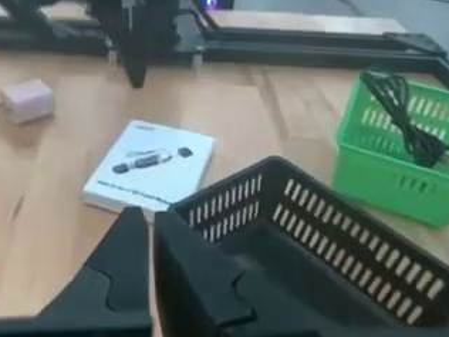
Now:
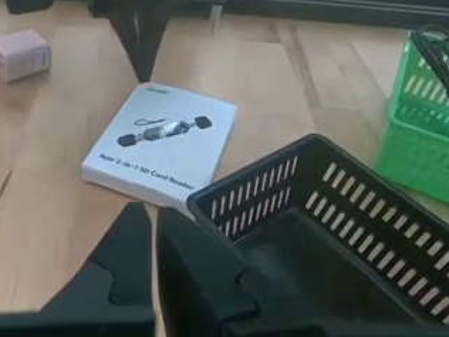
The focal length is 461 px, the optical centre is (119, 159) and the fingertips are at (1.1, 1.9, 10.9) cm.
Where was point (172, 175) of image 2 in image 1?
[158, 195]
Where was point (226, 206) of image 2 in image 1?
[202, 216]
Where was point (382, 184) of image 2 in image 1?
[332, 195]
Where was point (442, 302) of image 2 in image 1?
[394, 296]
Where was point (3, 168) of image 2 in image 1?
[16, 195]
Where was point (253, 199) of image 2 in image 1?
[226, 211]
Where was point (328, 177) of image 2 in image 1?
[288, 191]
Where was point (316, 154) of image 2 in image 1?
[276, 172]
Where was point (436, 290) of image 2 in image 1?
[389, 286]
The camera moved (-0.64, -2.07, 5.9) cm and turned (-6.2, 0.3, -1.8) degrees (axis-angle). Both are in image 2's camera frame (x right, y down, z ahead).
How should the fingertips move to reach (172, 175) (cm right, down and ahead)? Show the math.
Same point in image 1: (158, 195)
Lens distortion: small
With the camera's turn undone = (158, 195) rotated by (6.2, -0.3, 1.8) degrees = (155, 146)
Parallax in y = 146 - 175 = -29 px
Pixels from centre = 146 - 159 = -13 px
Depth = (focal length * move down - pixels from centre * move ahead) / parallax = (461 * (-2.07) - (-13) * 5.9) / (-29) = (-954.27 - (-76.7)) / (-29) = -877.57 / (-29) = 30.3 cm
Right of the camera = (x - centre x) * depth / focal length = (172 - 119) * 30.3 / 461 = 3.5 cm
Down from the camera = (y - centre y) * depth / focal length = (175 - 159) * 30.3 / 461 = 1.1 cm
Offset = (right, down, depth) - fingertips = (3.5, 1.1, 30.3) - (1.1, 1.9, 10.9) = (2.4, -0.8, 19.4) cm
Is that point where the fingertips would close? no
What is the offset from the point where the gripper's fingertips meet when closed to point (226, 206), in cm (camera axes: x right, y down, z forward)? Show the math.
Same point in image 1: (202, 216)
Lens distortion: small
With the camera's turn undone = (202, 216) rotated by (6.2, -0.3, 1.8) degrees = (198, 168)
Parallax in y = 168 - 206 = -38 px
Pixels from centre = 168 - 159 = 9 px
Depth = (focal length * move down - pixels from centre * move ahead) / parallax = (461 * (-2.07) - 9 * 5.9) / (-38) = (-954.27 - 53.1) / (-38) = -1007.37 / (-38) = 26.5 cm
Right of the camera = (x - centre x) * depth / focal length = (226 - 119) * 26.5 / 461 = 6.2 cm
Down from the camera = (y - centre y) * depth / focal length = (206 - 159) * 26.5 / 461 = 2.7 cm
Offset = (right, down, depth) - fingertips = (6.2, 2.7, 26.5) - (1.1, 1.9, 10.9) = (5.1, 0.8, 15.6) cm
Is that point where the fingertips would close? no
